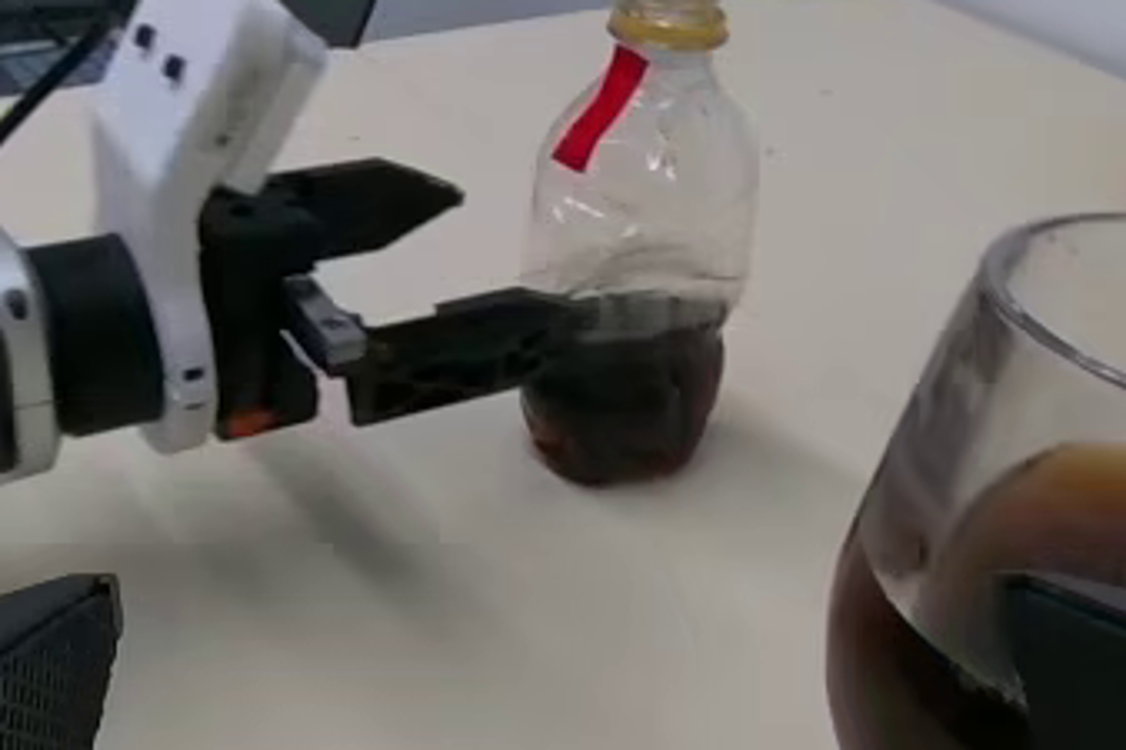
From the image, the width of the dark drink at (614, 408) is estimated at six centimetres.
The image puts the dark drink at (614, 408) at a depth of forty centimetres.
